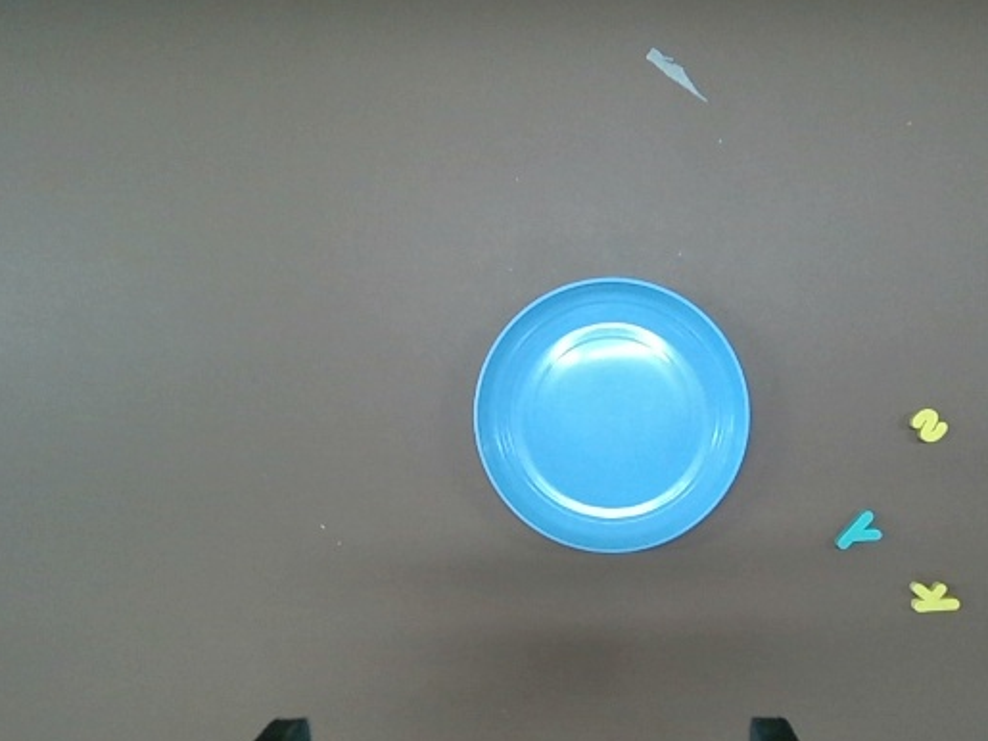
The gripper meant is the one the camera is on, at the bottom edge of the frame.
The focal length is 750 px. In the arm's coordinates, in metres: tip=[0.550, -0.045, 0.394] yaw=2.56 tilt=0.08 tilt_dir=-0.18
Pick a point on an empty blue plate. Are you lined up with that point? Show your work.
Empty blue plate: pixel (612, 415)
Where the gripper would land: (603, 474)
Offset right in the image ≈ 0.007 m
Offset up in the image ≈ 0.044 m
Image right, in the arm's axes = (cos(yaw), sin(yaw)) = (cos(2.56), sin(2.56)) = (-0.836, 0.549)
Image up, in the arm's axes = (-sin(yaw), cos(yaw)) = (-0.549, -0.836)
Move = offset right × image right + offset up × image up = 0.007 × (-0.836, 0.549) + 0.044 × (-0.549, -0.836) = (-0.030, -0.033) m
New position = tip + move = (0.550, -0.045) + (-0.030, -0.033) = (0.520, -0.078) m
Length of the move = √((-0.030)² + (-0.033)²) = 0.045 m
Lined up (within 0.02 m)? 0.045 ≥ 0.02, so no
